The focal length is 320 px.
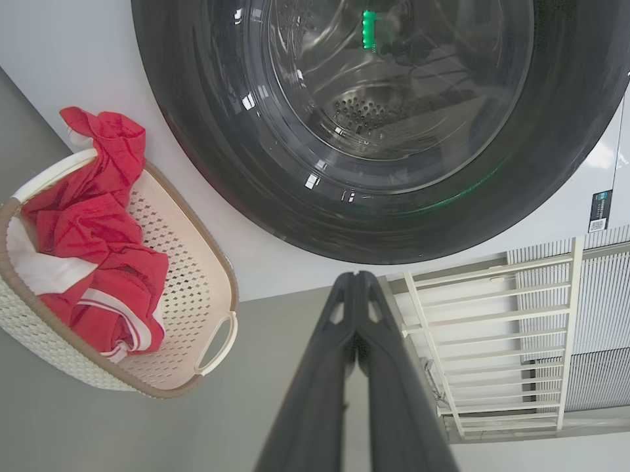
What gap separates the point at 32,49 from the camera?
1.390 feet

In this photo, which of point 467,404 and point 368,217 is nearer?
point 368,217

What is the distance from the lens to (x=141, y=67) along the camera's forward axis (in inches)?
16.11

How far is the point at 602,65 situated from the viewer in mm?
258

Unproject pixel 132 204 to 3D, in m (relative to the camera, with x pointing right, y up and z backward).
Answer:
(-0.273, 0.047, -0.520)

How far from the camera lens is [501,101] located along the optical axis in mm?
337

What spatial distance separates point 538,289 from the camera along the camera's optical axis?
1621 millimetres

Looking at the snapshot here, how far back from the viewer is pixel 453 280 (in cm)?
173.3

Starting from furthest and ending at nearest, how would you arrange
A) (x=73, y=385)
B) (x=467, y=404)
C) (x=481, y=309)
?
(x=467, y=404), (x=481, y=309), (x=73, y=385)

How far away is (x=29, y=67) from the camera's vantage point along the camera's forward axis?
438 mm

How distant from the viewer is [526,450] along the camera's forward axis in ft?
7.122

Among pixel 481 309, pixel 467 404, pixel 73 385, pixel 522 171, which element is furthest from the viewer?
pixel 467 404

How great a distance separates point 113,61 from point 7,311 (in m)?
0.299

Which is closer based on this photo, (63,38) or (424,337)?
(63,38)

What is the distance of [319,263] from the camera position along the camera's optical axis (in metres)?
0.546

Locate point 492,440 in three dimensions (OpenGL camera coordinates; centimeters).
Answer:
(146.2, -170.4, -235.9)

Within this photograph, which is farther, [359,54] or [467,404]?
[467,404]

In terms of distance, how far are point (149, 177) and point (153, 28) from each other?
20.0 centimetres

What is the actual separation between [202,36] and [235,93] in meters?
0.062

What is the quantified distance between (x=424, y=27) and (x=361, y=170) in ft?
0.593

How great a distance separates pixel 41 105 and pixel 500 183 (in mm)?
607

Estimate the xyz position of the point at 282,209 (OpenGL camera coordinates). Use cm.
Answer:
(-4.1, 3.4, -44.1)

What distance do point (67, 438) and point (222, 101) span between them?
46.6 centimetres
